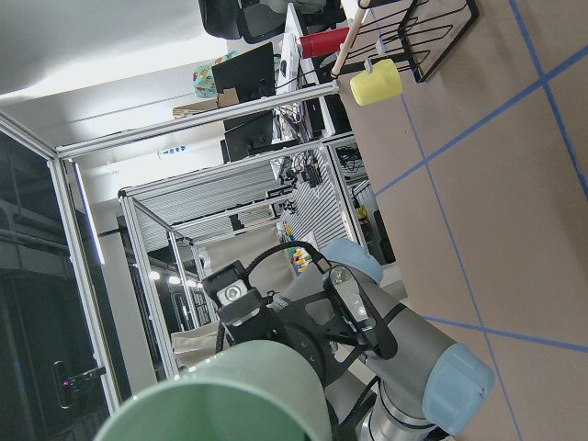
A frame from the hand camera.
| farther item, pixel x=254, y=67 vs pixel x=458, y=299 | pixel x=254, y=67 |
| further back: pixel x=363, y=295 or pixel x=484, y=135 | pixel x=484, y=135 |
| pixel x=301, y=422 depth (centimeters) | 16.4 |
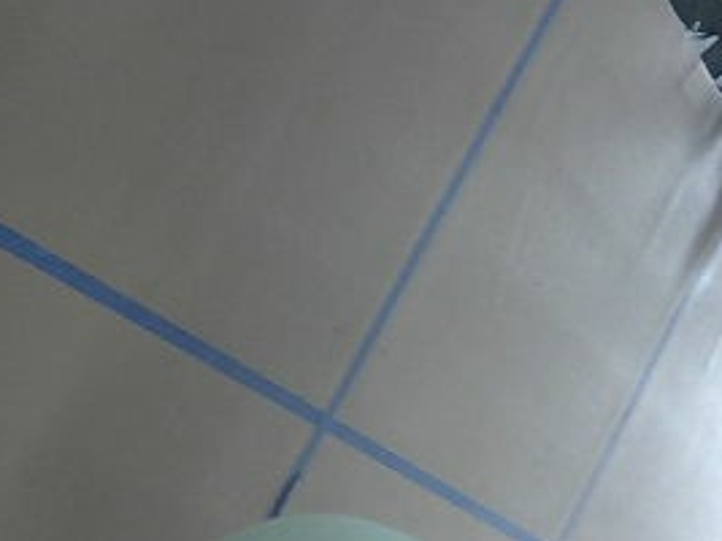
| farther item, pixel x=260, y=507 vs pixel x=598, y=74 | pixel x=598, y=74 |
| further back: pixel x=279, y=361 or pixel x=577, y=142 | pixel x=577, y=142 |
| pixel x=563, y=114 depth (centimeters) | 88.2 |
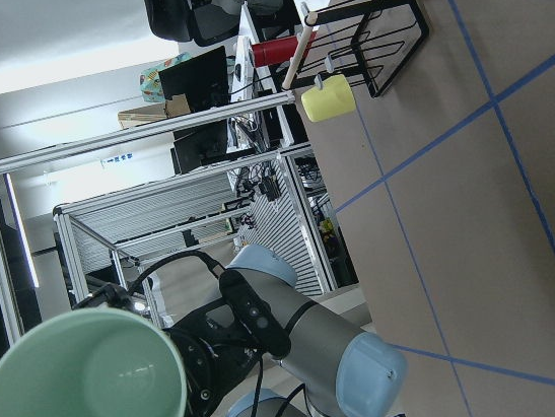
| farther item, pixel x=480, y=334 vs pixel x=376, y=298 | pixel x=376, y=298 |
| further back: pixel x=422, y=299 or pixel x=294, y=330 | pixel x=422, y=299 |
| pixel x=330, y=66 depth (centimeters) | 73.5 |
